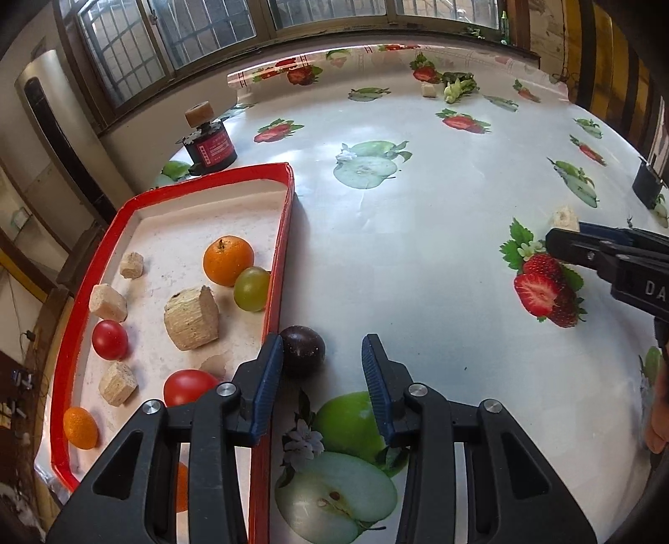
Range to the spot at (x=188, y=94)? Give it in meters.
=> It's about 1.051 m away.
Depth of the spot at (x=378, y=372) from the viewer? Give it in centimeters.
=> Close to 9.0 cm.
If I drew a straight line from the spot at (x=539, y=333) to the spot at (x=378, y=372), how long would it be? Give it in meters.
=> Approximately 0.114 m.
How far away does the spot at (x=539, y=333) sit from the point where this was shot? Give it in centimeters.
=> Around 11.2 cm.
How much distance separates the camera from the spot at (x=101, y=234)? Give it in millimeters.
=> Around 1005 mm.
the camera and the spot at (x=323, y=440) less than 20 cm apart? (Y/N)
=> Y
